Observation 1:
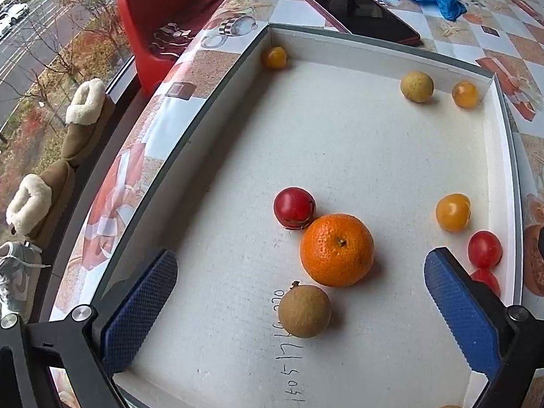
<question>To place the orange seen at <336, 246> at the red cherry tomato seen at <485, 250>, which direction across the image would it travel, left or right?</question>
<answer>Right.</answer>
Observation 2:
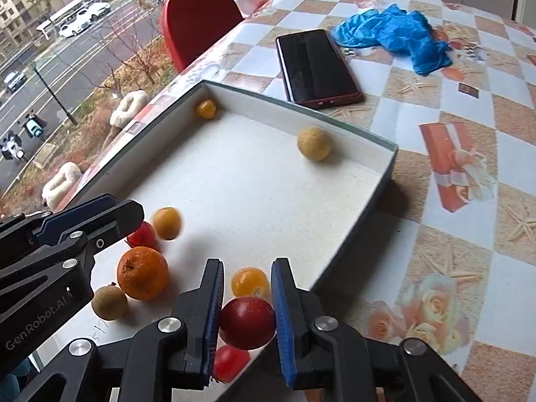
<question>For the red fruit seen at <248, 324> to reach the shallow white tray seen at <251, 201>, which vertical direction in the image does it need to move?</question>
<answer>Up.</answer>
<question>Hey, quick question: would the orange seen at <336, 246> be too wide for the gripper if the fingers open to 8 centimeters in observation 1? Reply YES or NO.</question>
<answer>NO.</answer>
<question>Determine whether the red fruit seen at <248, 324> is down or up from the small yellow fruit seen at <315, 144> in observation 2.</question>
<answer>Down.</answer>
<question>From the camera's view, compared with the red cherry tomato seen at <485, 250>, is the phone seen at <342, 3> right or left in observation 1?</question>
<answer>Left.</answer>
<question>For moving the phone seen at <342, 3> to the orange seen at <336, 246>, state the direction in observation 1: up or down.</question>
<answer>Down.</answer>
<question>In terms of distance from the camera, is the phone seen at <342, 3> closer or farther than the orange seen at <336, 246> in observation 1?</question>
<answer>Farther.</answer>
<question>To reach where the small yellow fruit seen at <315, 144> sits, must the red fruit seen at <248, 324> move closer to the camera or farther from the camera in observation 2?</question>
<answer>Farther.</answer>
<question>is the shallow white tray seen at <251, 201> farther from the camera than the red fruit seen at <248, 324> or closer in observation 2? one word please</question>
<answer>Farther.</answer>
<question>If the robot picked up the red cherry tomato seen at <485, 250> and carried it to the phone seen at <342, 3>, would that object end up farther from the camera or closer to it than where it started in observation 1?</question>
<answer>Farther.</answer>
